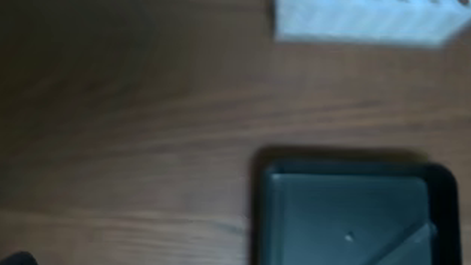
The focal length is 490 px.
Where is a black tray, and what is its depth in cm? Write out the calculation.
Location: (359, 222)
Opposite edges: (257, 238), (458, 238)
Apparent size = 458 - 257 = 201 px
True size ≈ 19.0 cm
Distance = focal length · true size / apparent size = 490 · 19.0 / 201 = 46.3 cm
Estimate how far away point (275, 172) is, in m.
0.46
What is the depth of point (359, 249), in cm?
46.1
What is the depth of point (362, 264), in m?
0.46
